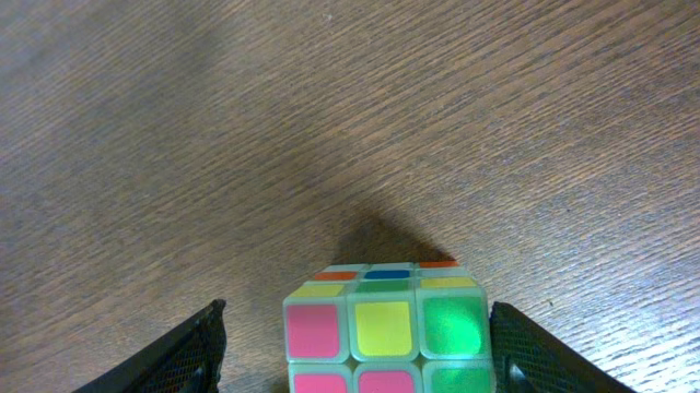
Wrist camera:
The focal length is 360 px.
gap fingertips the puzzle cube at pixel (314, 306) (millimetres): 10
